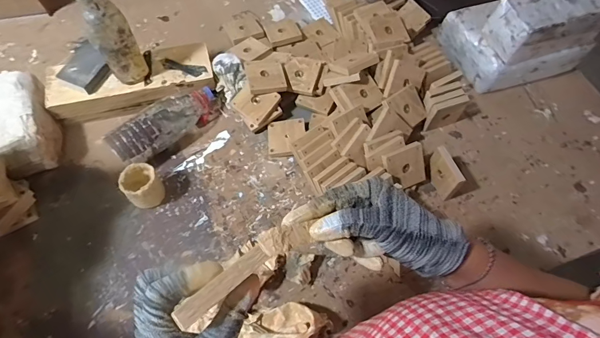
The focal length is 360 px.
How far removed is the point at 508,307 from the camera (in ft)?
0.89

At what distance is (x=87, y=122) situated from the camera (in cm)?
79.4

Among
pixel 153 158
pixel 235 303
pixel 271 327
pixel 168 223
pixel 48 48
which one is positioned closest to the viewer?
pixel 235 303

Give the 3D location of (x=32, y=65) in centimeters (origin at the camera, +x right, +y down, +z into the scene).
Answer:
(-63.8, -24.6, 85.0)

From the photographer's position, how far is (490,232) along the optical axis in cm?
71.3

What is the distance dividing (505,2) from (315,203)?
0.74 meters

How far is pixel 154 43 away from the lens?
90.0 cm

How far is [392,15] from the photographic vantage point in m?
0.84

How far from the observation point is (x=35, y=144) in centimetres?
65.8

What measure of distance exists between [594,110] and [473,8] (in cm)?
37.6

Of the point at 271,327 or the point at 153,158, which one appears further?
the point at 153,158

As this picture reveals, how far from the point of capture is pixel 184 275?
0.896 ft

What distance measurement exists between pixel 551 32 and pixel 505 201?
0.36m

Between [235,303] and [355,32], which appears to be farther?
[355,32]

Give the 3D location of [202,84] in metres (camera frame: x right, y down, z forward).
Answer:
(-0.212, -0.184, 0.775)

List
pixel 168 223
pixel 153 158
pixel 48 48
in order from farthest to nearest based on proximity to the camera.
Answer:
pixel 48 48 > pixel 153 158 > pixel 168 223

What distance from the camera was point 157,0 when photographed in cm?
96.8

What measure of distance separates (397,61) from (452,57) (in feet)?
0.80

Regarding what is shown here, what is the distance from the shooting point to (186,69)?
78.2 cm

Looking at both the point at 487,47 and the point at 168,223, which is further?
the point at 487,47

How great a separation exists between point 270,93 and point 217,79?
0.409 ft

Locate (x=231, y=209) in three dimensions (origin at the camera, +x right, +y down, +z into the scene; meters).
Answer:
(-0.137, 0.081, 0.707)

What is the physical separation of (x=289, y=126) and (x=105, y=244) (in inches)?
17.00
